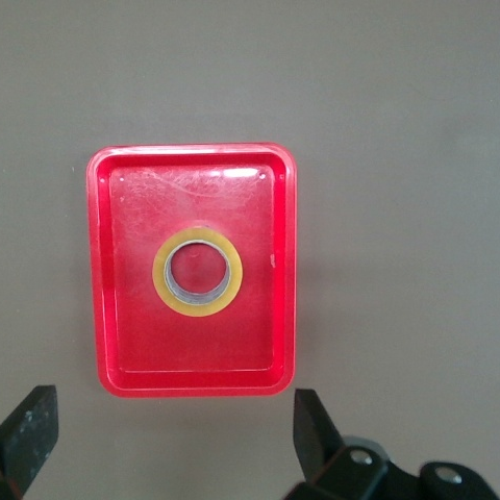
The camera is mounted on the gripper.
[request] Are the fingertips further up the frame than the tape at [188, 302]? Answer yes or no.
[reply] No
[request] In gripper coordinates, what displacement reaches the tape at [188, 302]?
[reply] Left by 8 mm, down by 44 mm, forward by 340 mm
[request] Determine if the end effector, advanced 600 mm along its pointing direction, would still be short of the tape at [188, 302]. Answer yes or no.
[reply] No
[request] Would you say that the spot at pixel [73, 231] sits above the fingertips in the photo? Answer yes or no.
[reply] Yes
